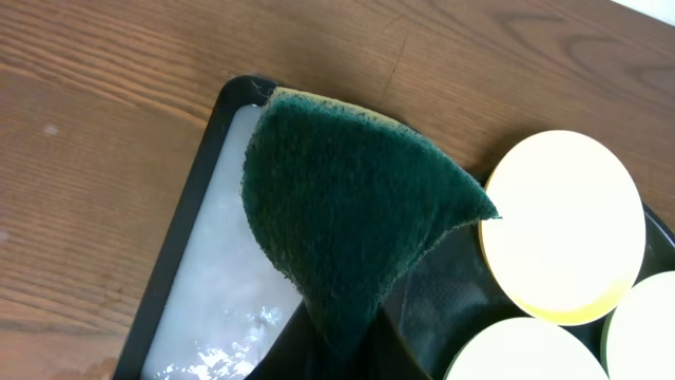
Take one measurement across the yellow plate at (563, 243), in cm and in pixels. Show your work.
True size ≈ 18.3 cm
Opposite edges: (546, 318), (581, 134)
Size in pixels = √((581 - 546)² + (318 - 134)²) = 187 px
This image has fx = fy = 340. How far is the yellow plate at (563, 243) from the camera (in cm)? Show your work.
Distance = focal length · true size / size in pixels = 340 · 18.3 / 187 = 33.3 cm
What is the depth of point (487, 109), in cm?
38.0
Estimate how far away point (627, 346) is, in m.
0.33
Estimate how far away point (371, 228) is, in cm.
6.7
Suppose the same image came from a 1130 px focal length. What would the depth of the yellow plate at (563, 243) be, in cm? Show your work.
Distance = focal length · true size / size in pixels = 1130 · 18.3 / 187 = 110.6 cm
